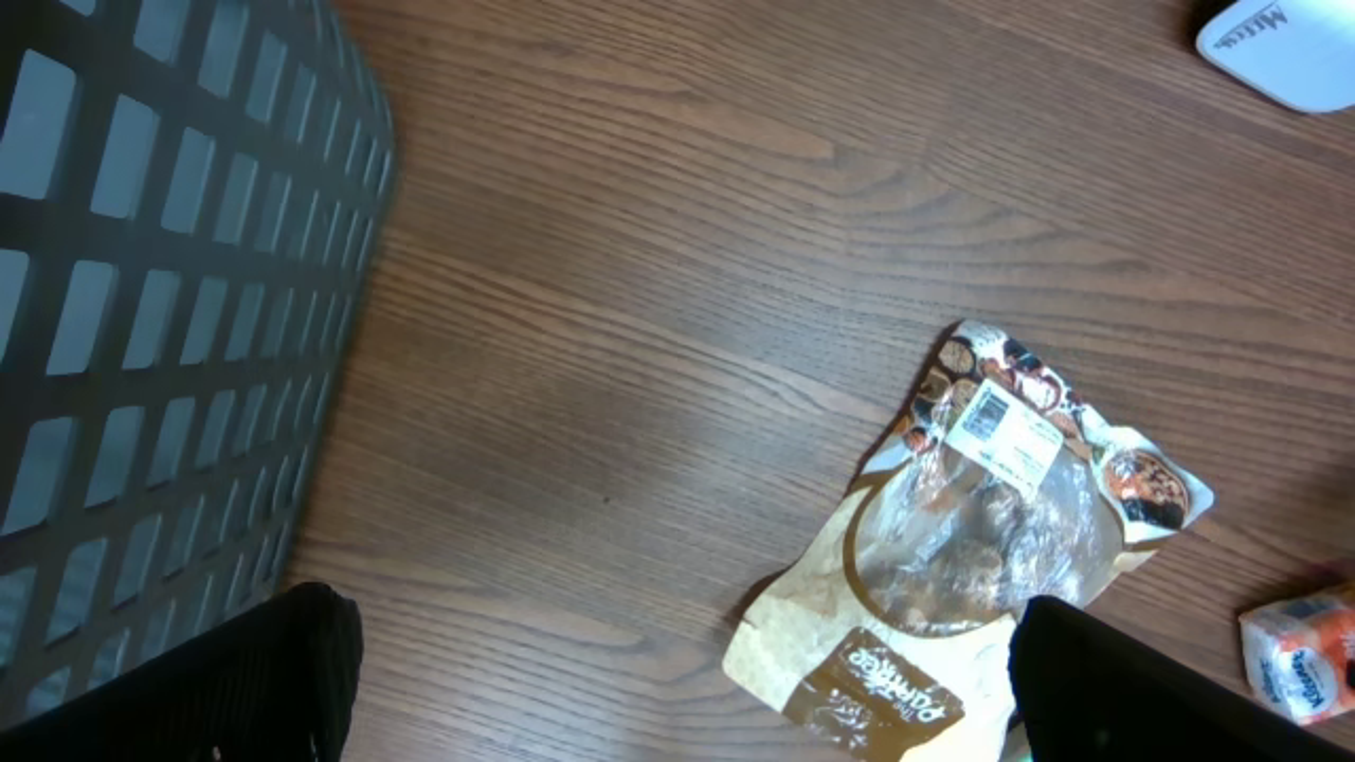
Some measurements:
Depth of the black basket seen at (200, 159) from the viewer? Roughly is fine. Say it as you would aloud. One hundred eighty-two millimetres.
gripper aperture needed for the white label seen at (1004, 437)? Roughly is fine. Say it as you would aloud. Forty-eight millimetres.
